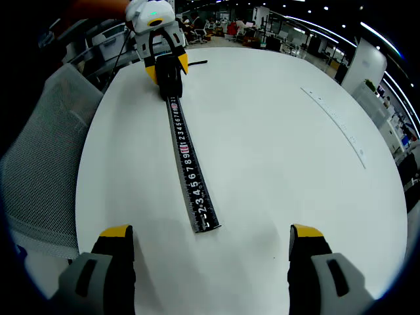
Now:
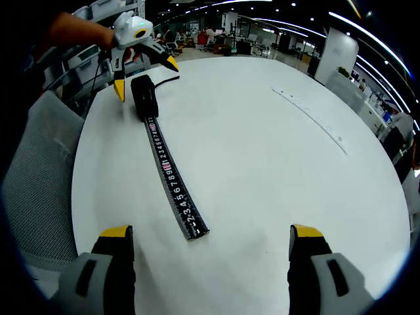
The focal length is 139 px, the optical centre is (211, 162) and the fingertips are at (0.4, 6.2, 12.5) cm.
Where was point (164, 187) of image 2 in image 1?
[178, 171]
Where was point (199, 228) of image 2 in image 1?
[210, 222]
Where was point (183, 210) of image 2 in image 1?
[195, 199]
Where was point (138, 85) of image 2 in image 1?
[164, 63]
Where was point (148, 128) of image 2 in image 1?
[169, 108]
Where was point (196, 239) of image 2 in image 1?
[204, 232]
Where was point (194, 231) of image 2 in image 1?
[204, 224]
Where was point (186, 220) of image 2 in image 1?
[197, 210]
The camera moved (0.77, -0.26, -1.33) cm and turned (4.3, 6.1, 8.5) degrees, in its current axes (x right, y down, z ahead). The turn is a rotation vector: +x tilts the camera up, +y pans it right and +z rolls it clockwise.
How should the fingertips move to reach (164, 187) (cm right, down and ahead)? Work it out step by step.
Same point in image 1: (178, 171)
Lens distortion: small
Without the rotation = (178, 171) rotated by (-4.3, -6.1, -8.5) degrees = (164, 188)
Shift in y = 188 - 187 = 1 px, too small to triangulate
Estimated depth ~ 17.5 cm
Right of the camera ~ -6.3 cm
Down from the camera ~ 3.3 cm
Offset = (right, down, depth) - fingertips = (-6.3, 3.3, 17.5) - (0.4, 6.2, 12.5) = (-6.7, -2.9, 5.0) cm
Between the fingers? no
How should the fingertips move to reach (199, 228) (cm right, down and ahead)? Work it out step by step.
Same point in image 1: (210, 222)
Lens distortion: small
Without the rotation = (210, 222) rotated by (-4.3, -6.1, -8.5) degrees = (205, 236)
Shift in y = 236 - 228 = 8 px, too small to triangulate
Estimated depth ~ 13.4 cm
Right of the camera ~ -1.3 cm
Down from the camera ~ 7.0 cm
Offset = (right, down, depth) - fingertips = (-1.3, 7.0, 13.4) - (0.4, 6.2, 12.5) = (-1.7, 0.8, 0.9) cm
Between the fingers? maybe
